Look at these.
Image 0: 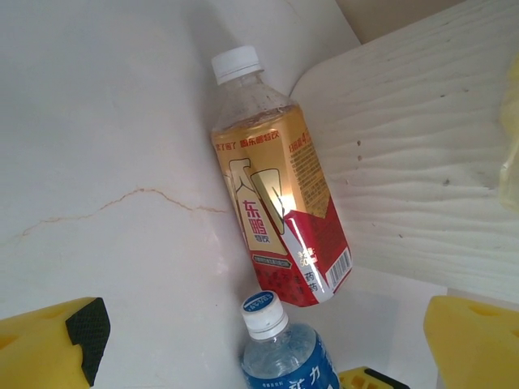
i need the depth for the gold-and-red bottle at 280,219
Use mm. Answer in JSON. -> {"estimate_mm": 205}
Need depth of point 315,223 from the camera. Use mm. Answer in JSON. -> {"estimate_mm": 214}
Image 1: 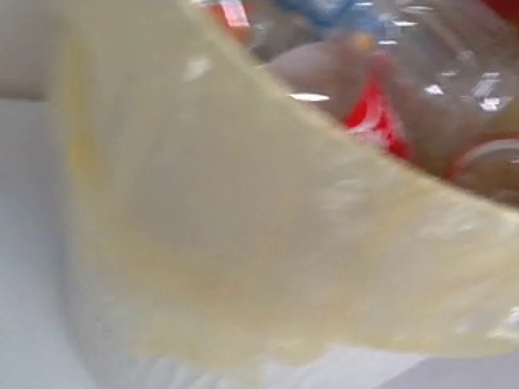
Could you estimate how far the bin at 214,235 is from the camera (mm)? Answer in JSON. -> {"estimate_mm": 187}
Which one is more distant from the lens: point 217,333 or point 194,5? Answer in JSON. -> {"estimate": "point 217,333"}
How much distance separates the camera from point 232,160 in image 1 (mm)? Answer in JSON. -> {"estimate_mm": 172}
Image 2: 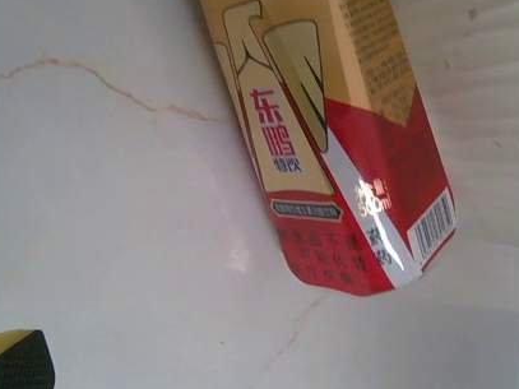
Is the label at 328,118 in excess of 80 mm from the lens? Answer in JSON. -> {"estimate": true}
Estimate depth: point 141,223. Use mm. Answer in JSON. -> {"estimate_mm": 184}
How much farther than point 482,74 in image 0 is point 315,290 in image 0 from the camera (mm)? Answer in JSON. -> {"estimate_mm": 48}
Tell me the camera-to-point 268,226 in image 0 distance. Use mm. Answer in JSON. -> {"estimate_mm": 209}
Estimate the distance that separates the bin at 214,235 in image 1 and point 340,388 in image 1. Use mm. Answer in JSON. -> {"estimate_mm": 146}
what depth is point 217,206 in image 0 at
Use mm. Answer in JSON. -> {"estimate_mm": 235}
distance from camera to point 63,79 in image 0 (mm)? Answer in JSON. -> {"estimate_mm": 164}
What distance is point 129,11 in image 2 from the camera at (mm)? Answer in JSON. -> {"estimate_mm": 177}
